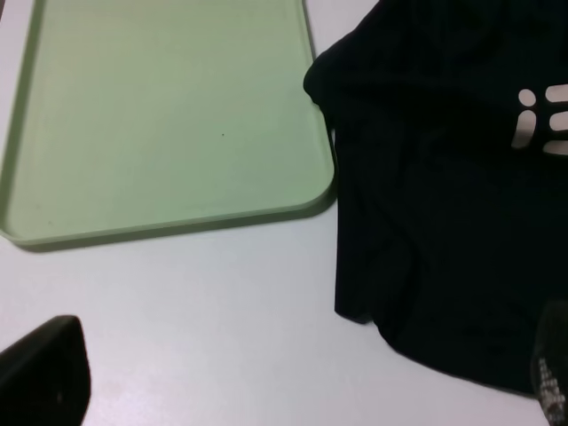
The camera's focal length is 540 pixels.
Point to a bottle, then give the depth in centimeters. The camera can't see the bottle from here.
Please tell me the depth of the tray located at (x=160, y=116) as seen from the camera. 46.6 cm
